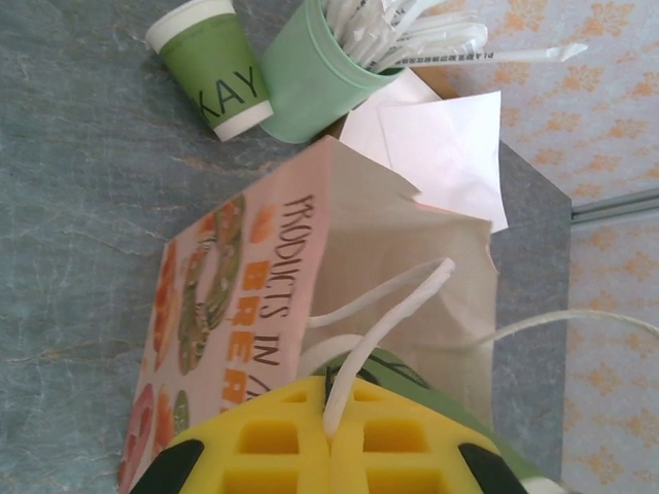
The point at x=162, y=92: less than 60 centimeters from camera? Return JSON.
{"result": true}

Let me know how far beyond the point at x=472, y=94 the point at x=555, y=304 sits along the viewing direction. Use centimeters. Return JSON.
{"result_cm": 10.0}

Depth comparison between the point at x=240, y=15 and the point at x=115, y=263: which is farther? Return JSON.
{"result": "point at x=240, y=15"}

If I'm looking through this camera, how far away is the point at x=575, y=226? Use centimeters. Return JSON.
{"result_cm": 87.6}

